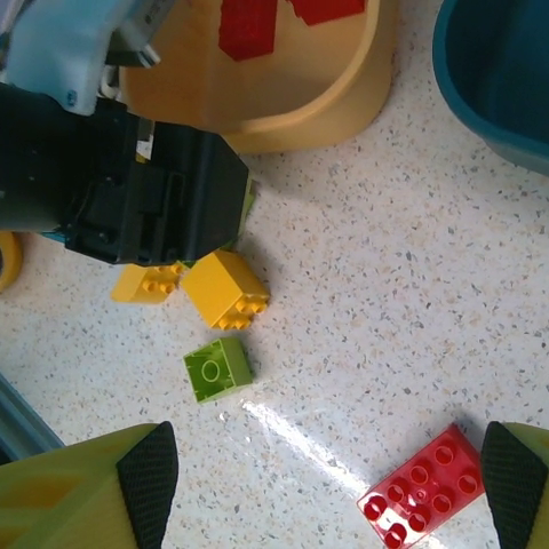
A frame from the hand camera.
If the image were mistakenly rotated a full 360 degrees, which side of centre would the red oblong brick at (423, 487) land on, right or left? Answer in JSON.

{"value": "right"}

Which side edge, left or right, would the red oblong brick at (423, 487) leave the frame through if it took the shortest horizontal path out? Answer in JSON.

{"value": "right"}

